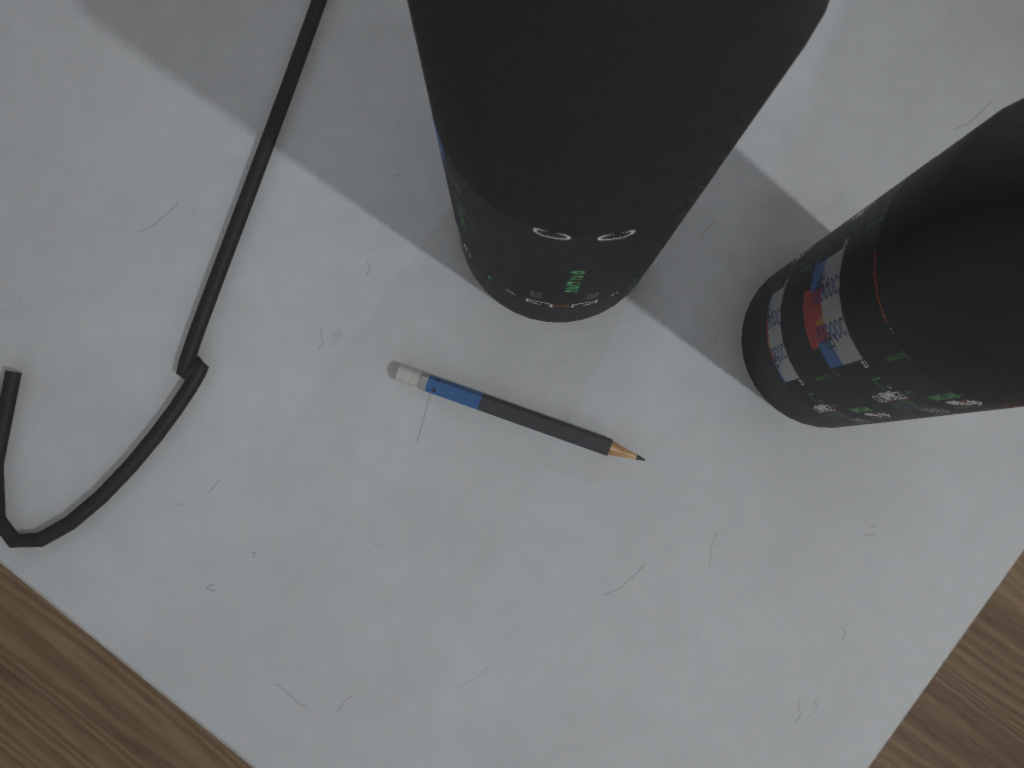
Q1. How far away does the surface at (643, 244) sit from the point where this was shot?
A1. It's about 0.283 m away.

Q2. The pencil near (512, 412) vs the surface at (822, 309): is the first one farther from the camera? Return a boolean.
A2. True

Q3. If you stretched a string from the surface at (176, 446) straight to the pencil near (512, 412), how long would it be?
A3. ~0.147 m

Q4. Pick the nearer of the surface at (610, 289) and the surface at (176, 446).
A4. It's the surface at (610, 289).

Q5. In this picture, how far from the camera is the surface at (36, 250)?
A5. Estimated at 0.411 m.

